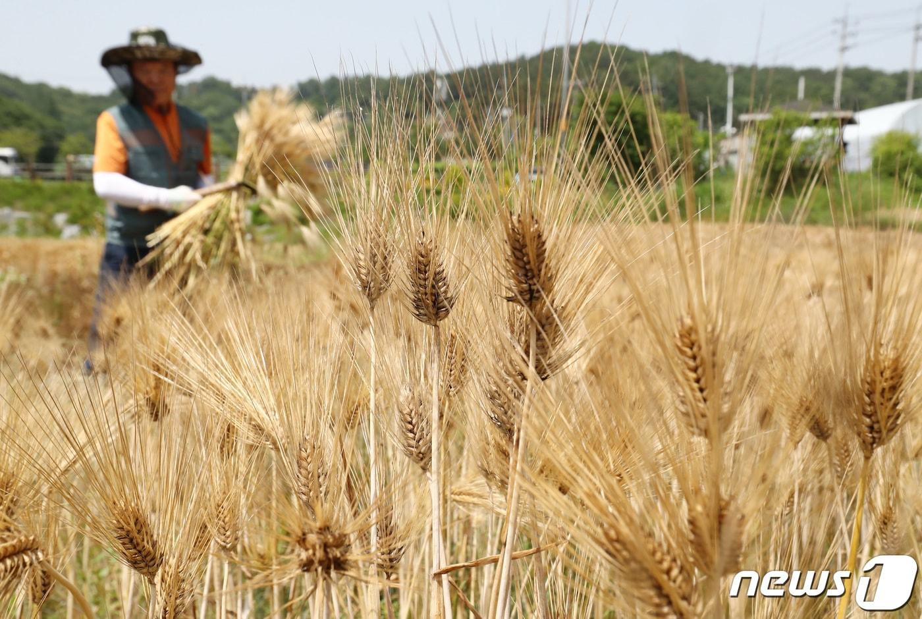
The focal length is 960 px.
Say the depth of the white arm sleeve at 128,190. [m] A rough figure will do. 4.0
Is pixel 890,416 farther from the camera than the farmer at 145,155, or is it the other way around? farmer at 145,155
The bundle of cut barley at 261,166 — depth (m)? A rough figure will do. 4.1
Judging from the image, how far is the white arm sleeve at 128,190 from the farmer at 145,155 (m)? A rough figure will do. 0.3
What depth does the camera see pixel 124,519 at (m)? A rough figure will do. 1.9
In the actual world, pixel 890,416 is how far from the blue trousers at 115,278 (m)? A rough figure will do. 3.1
